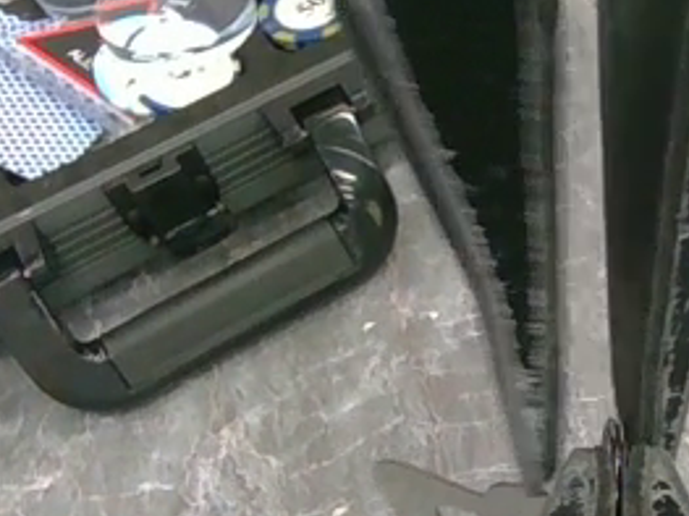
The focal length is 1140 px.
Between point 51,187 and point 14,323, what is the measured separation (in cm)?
4.7

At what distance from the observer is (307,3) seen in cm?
44.6

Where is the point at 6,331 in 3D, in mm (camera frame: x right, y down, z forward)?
(-107, 25, 411)

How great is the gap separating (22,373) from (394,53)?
37.2cm

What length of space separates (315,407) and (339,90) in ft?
0.369

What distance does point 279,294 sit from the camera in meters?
0.419

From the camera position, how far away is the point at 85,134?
1.458ft

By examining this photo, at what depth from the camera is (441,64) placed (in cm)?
10.6

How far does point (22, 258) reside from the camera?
16.24 inches

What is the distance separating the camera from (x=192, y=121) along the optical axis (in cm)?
42.0

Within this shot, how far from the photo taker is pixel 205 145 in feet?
1.376

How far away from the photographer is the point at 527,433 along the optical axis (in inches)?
5.69

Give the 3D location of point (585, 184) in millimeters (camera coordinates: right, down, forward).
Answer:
(93, -29, 431)

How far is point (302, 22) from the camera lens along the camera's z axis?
1.448 feet

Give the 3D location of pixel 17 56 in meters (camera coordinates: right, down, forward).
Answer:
(-0.113, -0.072, 0.459)
